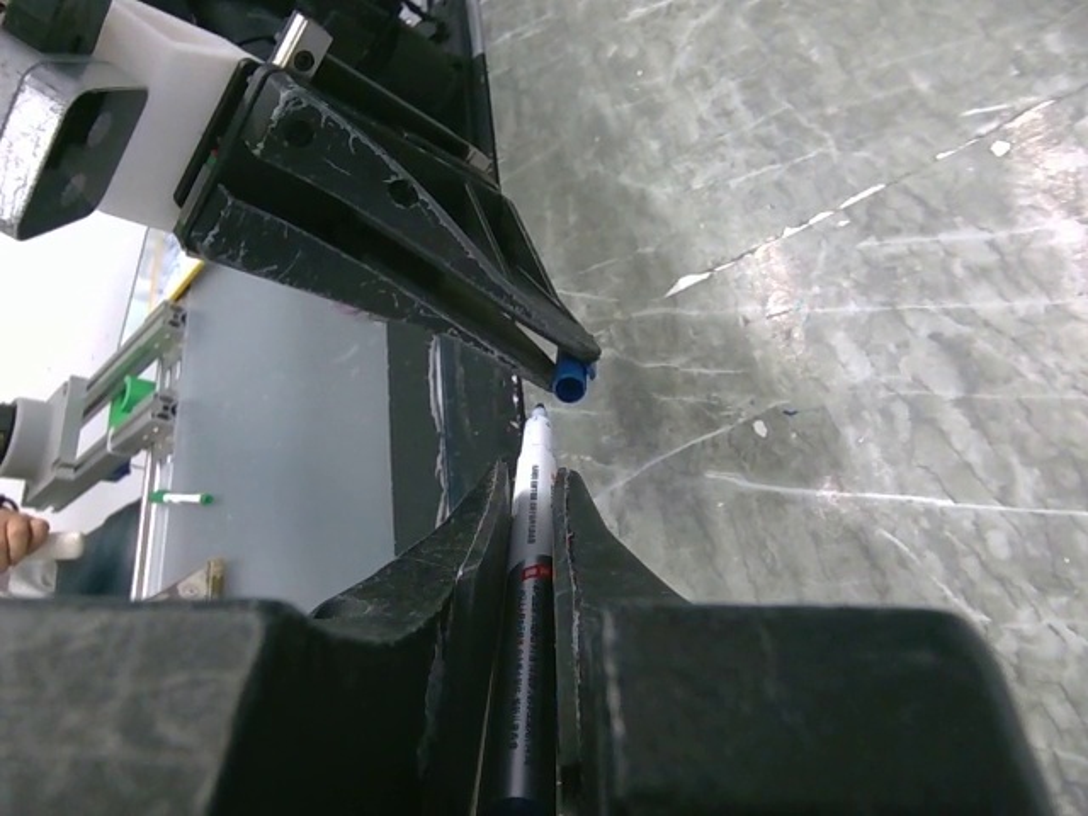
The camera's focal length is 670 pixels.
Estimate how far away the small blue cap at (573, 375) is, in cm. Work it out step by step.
Physical span ~ 1.4 cm
Opposite edges: (564, 402), (579, 360)
Span in the image = sqrt((579 - 564)**2 + (402 - 360)**2) = 45 px
Depth = focal length * physical span / span in the image = 670 * 1.4 / 45 = 20.8 cm
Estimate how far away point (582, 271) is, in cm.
38.8
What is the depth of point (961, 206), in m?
0.26
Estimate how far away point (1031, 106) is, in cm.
25.3
